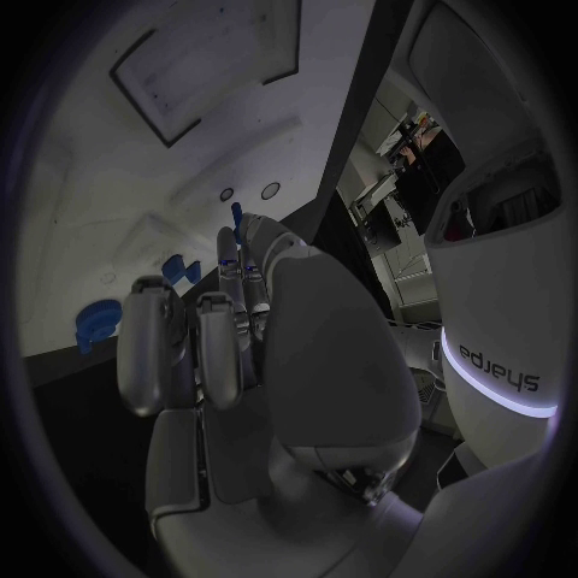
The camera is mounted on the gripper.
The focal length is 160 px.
### Is it point (200, 208) or point (363, 240) that's closer to the camera?
point (200, 208)

### Is it point (340, 155) or point (206, 229) that's closer to the camera?
point (206, 229)

### Is it point (376, 226) or point (220, 184) that's closer to the camera?
point (220, 184)

### distance from camera to point (293, 152)? (Unit: centimetres)
approximately 12.2 cm

### Give the 3D distance separating point (206, 229) and point (200, 208). (Unit: centimetres)
approximately 3.1 cm

### Roughly how far is point (376, 226) from point (363, 240) in the actual scene? (Unit: centimetres)
approximately 17.4 cm

